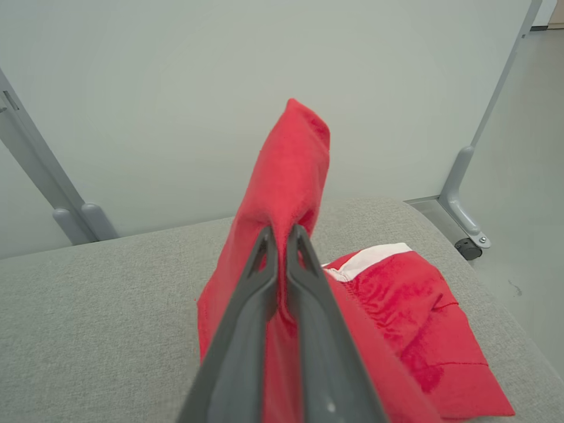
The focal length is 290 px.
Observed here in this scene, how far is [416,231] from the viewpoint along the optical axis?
15.88 inches

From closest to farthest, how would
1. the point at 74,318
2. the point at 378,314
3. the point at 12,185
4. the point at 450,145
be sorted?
the point at 378,314, the point at 74,318, the point at 12,185, the point at 450,145

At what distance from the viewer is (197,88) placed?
20.70 inches

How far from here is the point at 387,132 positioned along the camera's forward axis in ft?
2.224

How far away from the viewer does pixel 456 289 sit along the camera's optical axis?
1.083 feet

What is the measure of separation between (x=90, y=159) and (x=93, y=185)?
6.9cm

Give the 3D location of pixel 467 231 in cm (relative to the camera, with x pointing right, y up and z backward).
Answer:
(49.2, -5.2, -78.1)

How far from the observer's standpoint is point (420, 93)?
63.0 centimetres

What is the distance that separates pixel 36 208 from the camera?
0.618 metres

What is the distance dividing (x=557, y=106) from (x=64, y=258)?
2.257 m

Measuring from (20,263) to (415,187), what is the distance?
86.3cm

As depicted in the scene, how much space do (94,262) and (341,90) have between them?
20.82 inches

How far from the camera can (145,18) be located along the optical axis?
0.440m

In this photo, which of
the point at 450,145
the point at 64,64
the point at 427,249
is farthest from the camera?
the point at 450,145

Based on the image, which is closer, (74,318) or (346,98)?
(74,318)

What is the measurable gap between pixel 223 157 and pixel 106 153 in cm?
23.7

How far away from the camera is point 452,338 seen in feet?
0.820

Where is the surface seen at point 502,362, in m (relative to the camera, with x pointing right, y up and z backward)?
(0.208, -0.143, -0.275)

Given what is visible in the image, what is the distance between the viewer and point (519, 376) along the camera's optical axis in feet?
0.875

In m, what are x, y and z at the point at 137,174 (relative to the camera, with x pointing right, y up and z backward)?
(-0.316, 0.080, -0.617)

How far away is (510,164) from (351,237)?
1208 mm

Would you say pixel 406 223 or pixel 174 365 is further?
pixel 406 223

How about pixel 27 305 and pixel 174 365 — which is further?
pixel 27 305
